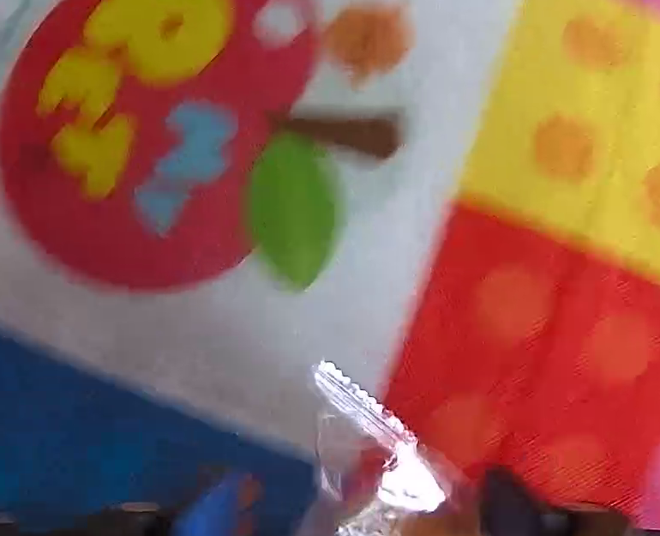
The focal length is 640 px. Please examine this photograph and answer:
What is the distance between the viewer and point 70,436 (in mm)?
181

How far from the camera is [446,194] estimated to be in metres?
0.197

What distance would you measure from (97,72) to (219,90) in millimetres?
47

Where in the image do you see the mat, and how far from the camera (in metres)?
(605,132), 0.196 metres

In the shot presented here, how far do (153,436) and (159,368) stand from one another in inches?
0.90

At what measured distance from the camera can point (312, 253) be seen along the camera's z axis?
199 millimetres

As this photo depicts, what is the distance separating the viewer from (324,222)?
0.654 ft

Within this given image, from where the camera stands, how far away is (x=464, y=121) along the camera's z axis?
0.198 m

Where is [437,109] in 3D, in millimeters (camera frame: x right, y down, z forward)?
(34, -51, 199)

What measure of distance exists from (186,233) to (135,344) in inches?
1.55

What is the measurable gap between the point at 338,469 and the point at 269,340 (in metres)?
0.071

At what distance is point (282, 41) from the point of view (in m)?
0.205

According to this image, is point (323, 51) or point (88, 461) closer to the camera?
point (88, 461)

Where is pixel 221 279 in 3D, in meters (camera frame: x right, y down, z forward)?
(-0.034, 0.003, 0.200)

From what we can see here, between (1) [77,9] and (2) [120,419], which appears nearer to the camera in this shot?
(2) [120,419]

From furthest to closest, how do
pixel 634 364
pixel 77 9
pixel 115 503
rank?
pixel 77 9 → pixel 634 364 → pixel 115 503

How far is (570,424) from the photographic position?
0.626 feet

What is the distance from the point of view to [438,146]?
19.8 cm
